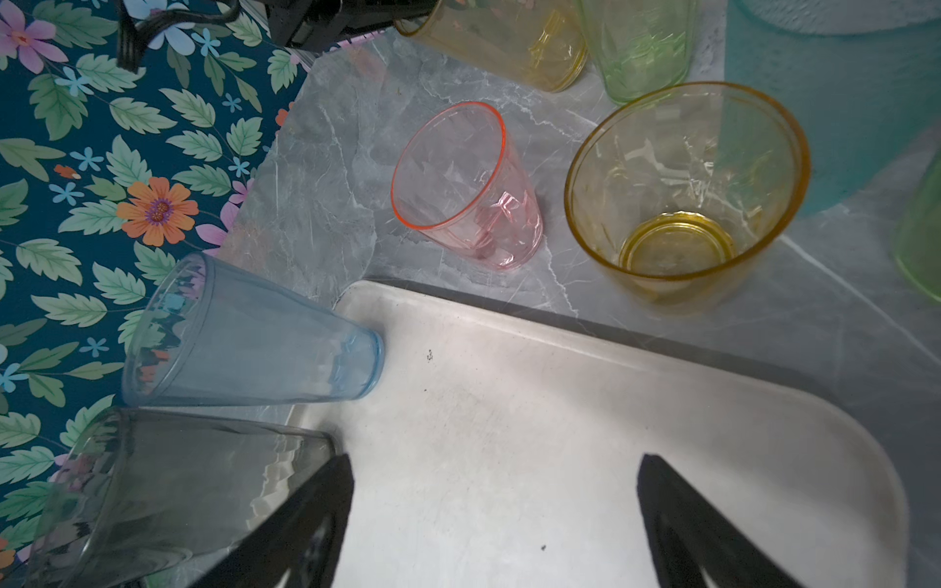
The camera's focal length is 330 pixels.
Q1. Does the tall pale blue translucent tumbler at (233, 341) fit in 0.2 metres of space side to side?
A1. yes

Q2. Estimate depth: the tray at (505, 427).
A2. 0.218 metres

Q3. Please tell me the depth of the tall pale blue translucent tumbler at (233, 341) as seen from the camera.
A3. 0.187 metres

